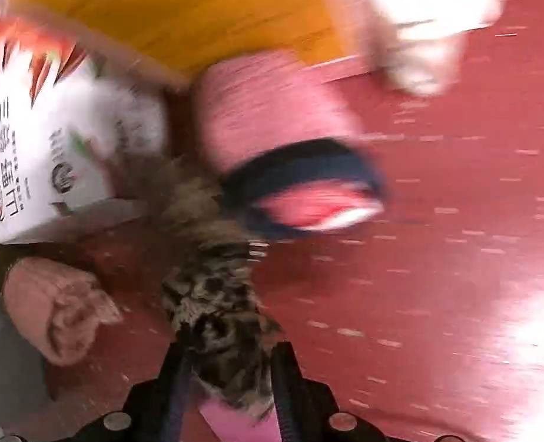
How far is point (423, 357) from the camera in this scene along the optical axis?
13.2 cm

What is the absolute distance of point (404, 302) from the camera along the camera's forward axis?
0.440ft

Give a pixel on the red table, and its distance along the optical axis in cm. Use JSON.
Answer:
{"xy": [521, 240], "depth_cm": 11.8}

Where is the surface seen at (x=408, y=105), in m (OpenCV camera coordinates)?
(0.054, -0.045, 0.130)

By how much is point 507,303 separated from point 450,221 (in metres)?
0.04

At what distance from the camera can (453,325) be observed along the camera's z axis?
12.8cm

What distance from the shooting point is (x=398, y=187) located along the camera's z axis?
0.13 metres

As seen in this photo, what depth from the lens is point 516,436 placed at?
11.7 cm

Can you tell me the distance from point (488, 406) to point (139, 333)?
0.18 meters

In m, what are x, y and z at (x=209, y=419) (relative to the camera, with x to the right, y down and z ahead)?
(-0.030, 0.102, 0.165)

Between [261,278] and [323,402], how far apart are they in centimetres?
7.5

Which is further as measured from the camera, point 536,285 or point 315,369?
point 315,369

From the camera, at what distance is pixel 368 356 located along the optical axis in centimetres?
13.9

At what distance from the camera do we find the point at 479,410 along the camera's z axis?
0.12 meters

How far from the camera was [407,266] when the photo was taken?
0.13 metres

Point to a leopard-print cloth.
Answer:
(215, 293)

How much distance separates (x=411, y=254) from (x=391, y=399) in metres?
0.06

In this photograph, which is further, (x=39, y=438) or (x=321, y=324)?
(x=39, y=438)

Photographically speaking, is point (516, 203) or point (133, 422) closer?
point (133, 422)
